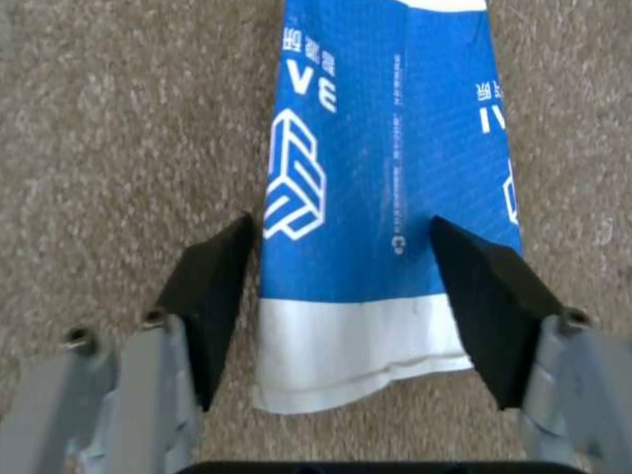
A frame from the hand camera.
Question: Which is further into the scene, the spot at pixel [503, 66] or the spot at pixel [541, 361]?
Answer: spot at pixel [503, 66]

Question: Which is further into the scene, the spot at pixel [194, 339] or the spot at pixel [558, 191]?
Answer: spot at pixel [558, 191]

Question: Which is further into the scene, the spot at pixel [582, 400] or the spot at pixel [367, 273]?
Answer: spot at pixel [367, 273]

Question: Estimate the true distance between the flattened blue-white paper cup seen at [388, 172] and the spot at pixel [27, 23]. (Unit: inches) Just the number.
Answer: 5.1

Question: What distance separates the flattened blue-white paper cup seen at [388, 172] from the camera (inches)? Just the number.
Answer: 5.0

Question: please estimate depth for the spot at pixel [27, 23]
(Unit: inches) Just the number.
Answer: 4.3

